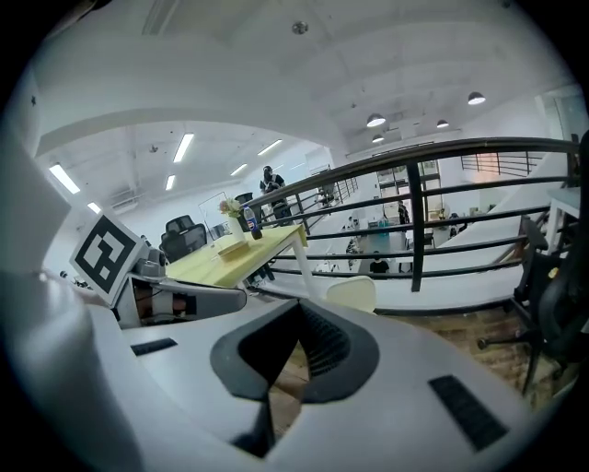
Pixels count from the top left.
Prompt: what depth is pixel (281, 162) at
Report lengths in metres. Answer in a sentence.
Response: Pixel (281, 162) appears at a camera distance of 5.446 metres.

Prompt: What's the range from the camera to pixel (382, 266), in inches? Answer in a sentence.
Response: In camera coordinates, pixel (382, 266) has a depth of 133.2 inches.

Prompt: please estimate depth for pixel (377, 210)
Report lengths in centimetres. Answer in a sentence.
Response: Pixel (377, 210) lies at roughly 612.6 centimetres from the camera.

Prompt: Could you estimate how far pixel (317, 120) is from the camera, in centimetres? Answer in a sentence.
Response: Pixel (317, 120) appears at a camera distance of 323.1 centimetres.

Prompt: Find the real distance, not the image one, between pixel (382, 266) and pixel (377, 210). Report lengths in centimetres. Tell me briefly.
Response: Straight-line distance, pixel (382, 266) to pixel (377, 210): 371.5 centimetres.

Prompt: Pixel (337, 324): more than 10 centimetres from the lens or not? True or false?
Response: false

